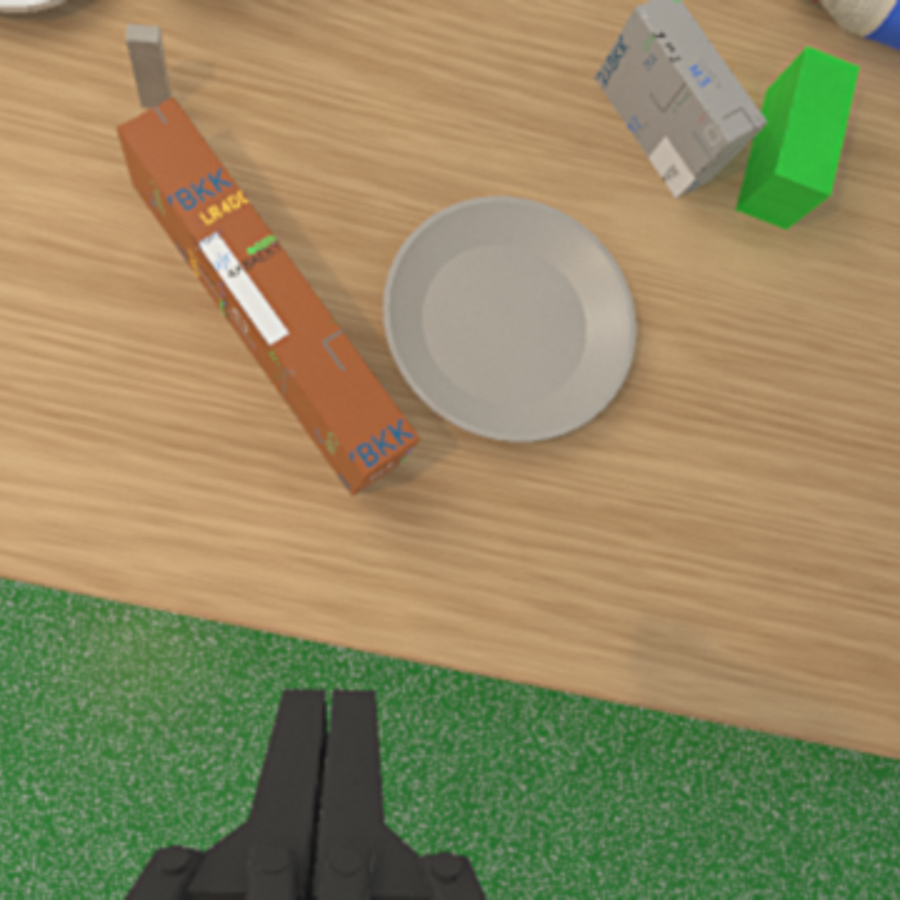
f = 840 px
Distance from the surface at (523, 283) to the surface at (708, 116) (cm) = 14.9
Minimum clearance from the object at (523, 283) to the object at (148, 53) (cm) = 17.6
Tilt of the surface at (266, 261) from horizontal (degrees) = 0
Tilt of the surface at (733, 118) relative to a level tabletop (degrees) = 1
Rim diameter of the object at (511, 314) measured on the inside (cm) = 15.5
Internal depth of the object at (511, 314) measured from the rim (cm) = 1.4
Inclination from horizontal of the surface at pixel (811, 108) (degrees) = 0
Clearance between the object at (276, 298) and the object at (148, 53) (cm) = 3.5
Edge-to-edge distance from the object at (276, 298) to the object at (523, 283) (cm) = 2.7
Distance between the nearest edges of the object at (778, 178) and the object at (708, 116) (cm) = 2.2
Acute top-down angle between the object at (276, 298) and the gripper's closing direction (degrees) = 53
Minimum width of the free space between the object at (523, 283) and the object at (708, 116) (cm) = 7.8
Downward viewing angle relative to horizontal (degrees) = 72
